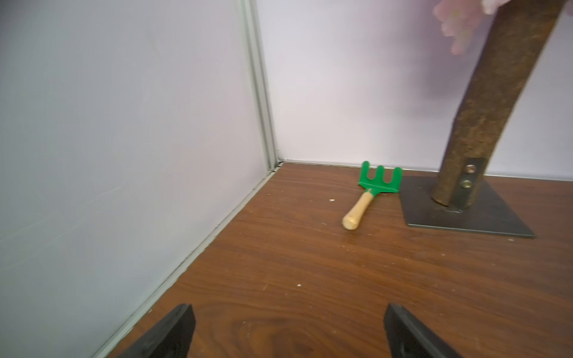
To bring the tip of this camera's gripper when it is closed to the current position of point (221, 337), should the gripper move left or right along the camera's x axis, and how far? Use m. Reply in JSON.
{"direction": "left", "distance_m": 0.067}

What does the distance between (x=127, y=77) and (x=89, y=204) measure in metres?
0.148

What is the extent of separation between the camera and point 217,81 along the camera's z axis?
1.244 feet

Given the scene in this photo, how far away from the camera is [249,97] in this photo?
471mm

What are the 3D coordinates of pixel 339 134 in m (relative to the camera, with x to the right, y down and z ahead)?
(0.133, -0.133, 0.499)

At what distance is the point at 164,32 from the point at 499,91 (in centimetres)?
43.6

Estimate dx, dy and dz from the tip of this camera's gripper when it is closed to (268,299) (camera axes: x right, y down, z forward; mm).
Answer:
(-21, 67, 138)

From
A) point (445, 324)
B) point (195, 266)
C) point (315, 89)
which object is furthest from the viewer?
point (315, 89)

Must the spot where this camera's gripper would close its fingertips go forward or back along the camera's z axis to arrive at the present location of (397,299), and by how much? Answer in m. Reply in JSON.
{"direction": "forward", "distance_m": 0.121}

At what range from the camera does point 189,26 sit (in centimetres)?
31.9

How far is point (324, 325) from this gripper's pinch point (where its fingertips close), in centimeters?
13.9

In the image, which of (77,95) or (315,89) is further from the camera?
(315,89)

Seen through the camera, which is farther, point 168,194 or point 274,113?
point 274,113

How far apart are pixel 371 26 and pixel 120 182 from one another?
47.6 cm

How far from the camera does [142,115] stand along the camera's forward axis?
0.265 m

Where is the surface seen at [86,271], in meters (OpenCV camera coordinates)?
(-0.222, 0.082, 0.221)

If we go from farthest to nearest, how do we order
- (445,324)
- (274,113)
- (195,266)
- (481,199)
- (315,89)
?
(274,113), (315,89), (481,199), (195,266), (445,324)

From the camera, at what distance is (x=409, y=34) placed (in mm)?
359

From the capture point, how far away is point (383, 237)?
0.947 feet

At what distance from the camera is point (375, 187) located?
1.253 ft

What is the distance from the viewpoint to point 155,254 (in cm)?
29.0

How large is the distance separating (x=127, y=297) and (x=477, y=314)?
0.398 metres

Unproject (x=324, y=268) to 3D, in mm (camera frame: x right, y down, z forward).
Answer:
(50, 92, 260)

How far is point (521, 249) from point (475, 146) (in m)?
0.132

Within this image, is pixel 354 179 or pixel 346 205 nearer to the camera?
pixel 346 205

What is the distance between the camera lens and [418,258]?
10.05 inches

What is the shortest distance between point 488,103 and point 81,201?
1.579ft
